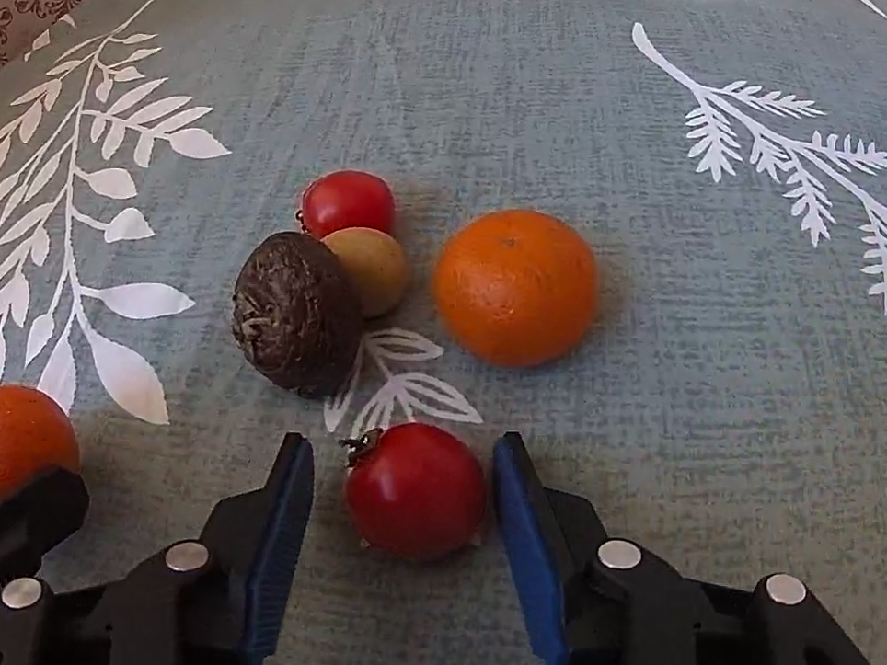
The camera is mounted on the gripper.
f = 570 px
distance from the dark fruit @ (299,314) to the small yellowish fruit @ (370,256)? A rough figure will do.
roughly 3 cm
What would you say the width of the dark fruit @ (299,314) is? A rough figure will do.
roughly 3 cm
